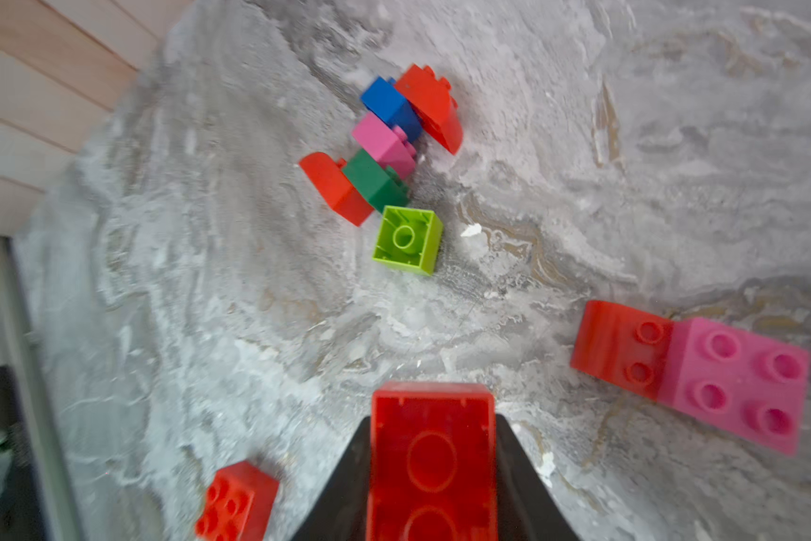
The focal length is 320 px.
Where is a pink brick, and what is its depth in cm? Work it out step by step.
Pixel: (735, 382)
Opposite edges: (722, 428), (752, 333)
Span in the image = √((752 − 722)² + (428 − 333)²) = 100 px
Actual span ≈ 3.1 cm
Distance = focal length × actual span / span in the image = 320 × 3.1 / 100 = 9.9 cm
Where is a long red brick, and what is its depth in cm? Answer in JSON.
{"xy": [432, 416], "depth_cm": 8.1}
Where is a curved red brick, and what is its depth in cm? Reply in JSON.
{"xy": [619, 348], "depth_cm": 13.5}
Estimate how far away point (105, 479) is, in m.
0.233
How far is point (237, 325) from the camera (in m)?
0.230
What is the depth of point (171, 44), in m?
0.378
